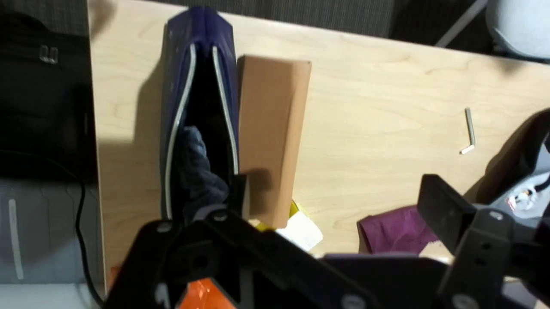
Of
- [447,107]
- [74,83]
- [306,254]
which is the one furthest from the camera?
[74,83]

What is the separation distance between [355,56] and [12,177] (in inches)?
34.92

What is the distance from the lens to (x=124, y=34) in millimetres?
278

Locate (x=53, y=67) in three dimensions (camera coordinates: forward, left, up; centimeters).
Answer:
(71.1, 50.3, 19.9)

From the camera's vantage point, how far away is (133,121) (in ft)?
0.999

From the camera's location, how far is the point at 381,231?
0.406m

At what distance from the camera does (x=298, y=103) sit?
27.5 cm

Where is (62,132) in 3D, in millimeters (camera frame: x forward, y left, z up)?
(750, 510, 54)

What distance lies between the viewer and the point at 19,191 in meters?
0.809

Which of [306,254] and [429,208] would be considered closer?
[306,254]

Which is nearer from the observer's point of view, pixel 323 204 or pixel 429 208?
pixel 429 208

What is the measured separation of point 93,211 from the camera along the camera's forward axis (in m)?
0.876

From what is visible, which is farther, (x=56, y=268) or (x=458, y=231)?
(x=56, y=268)

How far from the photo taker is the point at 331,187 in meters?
0.391

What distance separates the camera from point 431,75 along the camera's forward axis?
14.49 inches

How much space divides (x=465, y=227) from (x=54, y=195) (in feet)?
3.195

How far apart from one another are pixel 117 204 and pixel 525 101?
0.516m

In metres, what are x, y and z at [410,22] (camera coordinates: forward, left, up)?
(1.128, -0.476, 0.477)

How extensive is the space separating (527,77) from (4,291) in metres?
1.282

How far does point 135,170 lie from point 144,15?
14.8 cm

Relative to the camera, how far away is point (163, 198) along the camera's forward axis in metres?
0.210

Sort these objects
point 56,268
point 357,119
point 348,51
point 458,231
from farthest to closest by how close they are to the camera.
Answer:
point 56,268 → point 357,119 → point 348,51 → point 458,231

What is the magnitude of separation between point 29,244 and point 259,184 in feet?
2.864
